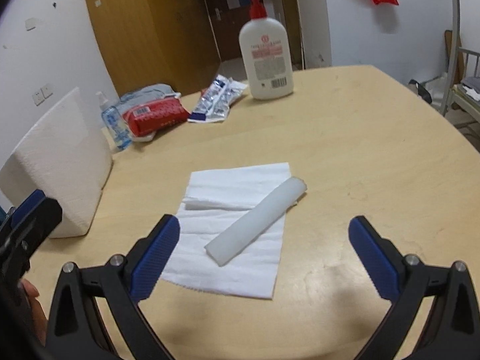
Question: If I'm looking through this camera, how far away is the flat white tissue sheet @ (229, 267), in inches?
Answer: ~5.9 in

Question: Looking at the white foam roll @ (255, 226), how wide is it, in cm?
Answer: ~2.4 cm

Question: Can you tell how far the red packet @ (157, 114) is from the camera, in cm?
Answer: ~31.9 cm

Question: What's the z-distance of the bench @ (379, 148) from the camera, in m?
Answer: ~0.222 m

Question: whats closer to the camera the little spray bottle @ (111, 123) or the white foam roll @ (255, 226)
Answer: The white foam roll

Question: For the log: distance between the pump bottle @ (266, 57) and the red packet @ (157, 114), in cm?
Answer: ~21.1 cm

